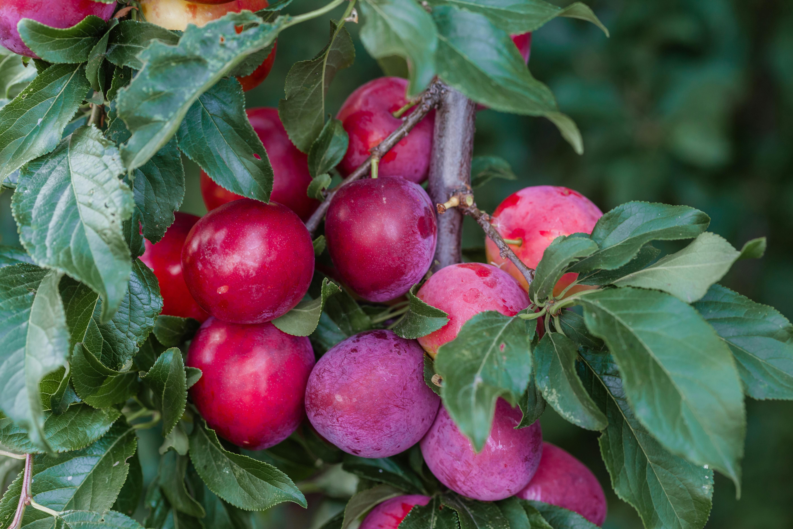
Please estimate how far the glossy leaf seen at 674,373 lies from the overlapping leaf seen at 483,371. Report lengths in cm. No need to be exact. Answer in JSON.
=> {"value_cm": 6}
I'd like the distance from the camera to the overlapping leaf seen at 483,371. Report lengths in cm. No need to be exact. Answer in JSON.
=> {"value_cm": 23}
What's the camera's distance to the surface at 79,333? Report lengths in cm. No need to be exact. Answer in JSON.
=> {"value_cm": 26}
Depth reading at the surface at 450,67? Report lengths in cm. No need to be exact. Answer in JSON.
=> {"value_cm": 22}
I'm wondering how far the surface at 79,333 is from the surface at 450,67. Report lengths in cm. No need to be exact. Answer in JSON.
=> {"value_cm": 16}
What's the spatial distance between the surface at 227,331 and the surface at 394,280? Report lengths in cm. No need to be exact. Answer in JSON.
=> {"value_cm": 7}
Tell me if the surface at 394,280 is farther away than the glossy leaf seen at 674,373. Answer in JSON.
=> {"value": true}
